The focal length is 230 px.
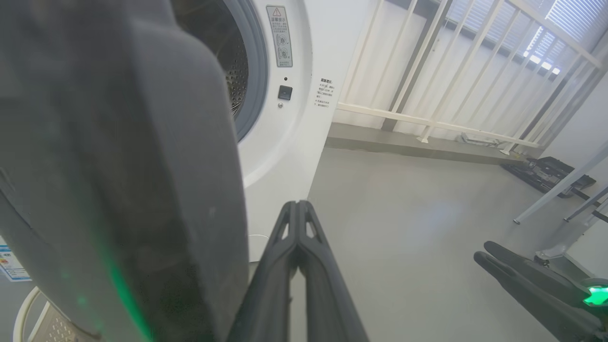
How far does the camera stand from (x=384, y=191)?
3.589 feet

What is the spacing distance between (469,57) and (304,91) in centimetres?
138.3

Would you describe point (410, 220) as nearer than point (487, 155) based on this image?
Yes

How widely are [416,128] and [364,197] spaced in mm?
970

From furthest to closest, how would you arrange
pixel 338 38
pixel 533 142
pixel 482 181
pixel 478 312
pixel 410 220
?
pixel 533 142
pixel 482 181
pixel 410 220
pixel 478 312
pixel 338 38

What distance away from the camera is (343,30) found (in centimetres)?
34.2

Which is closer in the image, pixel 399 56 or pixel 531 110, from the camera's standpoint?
pixel 399 56

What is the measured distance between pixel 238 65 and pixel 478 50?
1.518 meters

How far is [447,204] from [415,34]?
3.002 feet

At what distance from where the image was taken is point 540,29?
49.90 inches

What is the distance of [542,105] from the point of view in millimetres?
1649

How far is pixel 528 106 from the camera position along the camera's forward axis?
162.4 cm

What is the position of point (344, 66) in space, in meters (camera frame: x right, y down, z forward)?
(0.067, -0.158, 0.373)

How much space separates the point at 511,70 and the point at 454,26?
0.565 metres

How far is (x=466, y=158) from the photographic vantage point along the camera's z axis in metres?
1.649

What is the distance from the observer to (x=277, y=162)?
441 mm

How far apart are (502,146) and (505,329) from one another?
167.7 cm

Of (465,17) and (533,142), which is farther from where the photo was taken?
(533,142)

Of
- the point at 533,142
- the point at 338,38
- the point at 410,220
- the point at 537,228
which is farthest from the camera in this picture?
the point at 533,142

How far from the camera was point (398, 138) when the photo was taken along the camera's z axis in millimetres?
1599

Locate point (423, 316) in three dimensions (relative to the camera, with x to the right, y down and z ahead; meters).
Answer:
(0.323, 0.403, 0.607)

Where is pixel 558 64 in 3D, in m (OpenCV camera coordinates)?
(1.716, -0.673, 1.457)

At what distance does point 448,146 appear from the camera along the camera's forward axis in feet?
5.331
